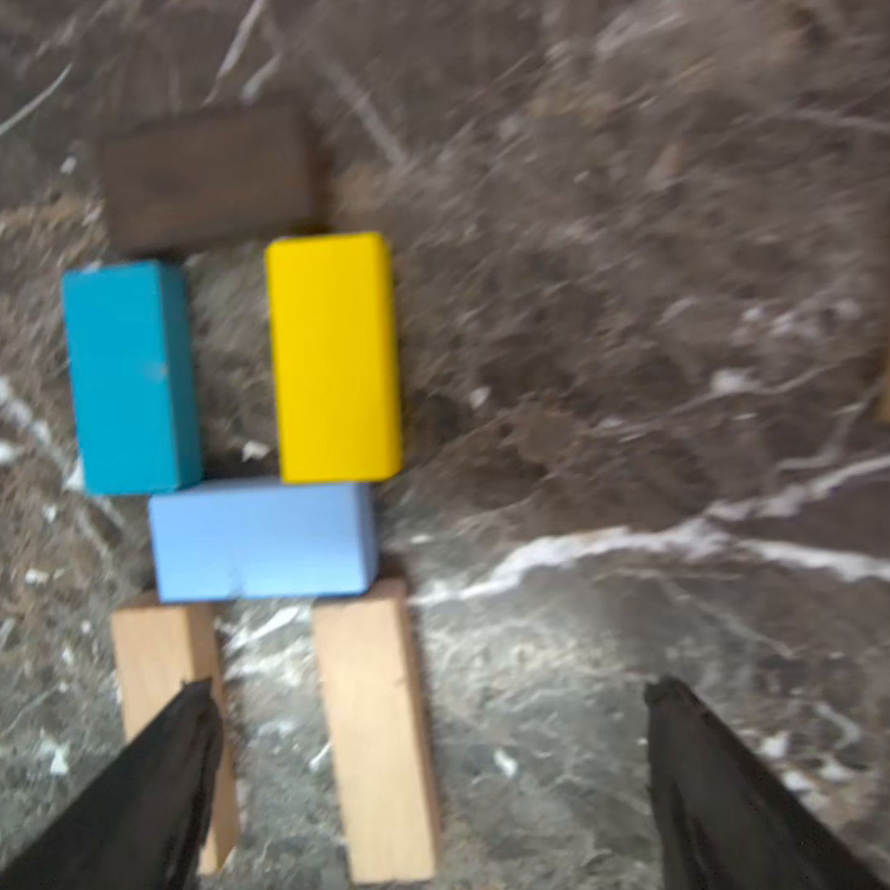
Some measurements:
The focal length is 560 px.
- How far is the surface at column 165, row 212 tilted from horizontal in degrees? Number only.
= 1
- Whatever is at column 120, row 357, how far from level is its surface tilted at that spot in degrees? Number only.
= 2
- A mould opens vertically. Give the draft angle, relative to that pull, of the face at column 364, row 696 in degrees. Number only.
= 88
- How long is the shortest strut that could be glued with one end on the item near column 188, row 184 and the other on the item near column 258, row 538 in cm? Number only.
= 5.9
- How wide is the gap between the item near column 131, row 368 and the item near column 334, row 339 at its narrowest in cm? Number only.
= 3.0
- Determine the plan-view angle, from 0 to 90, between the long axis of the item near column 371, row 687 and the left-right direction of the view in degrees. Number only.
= 82
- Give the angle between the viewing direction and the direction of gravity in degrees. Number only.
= 11
